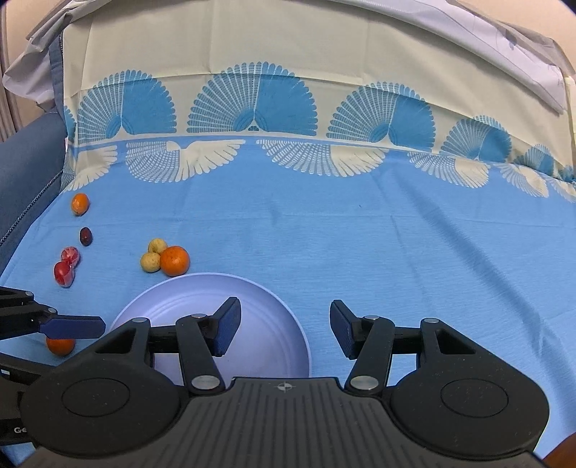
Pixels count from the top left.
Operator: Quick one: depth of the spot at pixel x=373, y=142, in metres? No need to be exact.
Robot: roughly 0.58 m
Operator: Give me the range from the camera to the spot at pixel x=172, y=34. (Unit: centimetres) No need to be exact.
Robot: roughly 41 cm
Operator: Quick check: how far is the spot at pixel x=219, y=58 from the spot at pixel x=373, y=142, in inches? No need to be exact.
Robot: roughly 15 in
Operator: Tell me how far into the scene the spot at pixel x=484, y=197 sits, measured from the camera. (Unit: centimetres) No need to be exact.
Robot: roughly 46 cm
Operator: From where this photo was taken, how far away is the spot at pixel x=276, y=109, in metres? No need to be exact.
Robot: roughly 0.53 m
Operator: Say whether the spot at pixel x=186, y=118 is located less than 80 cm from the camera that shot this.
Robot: yep
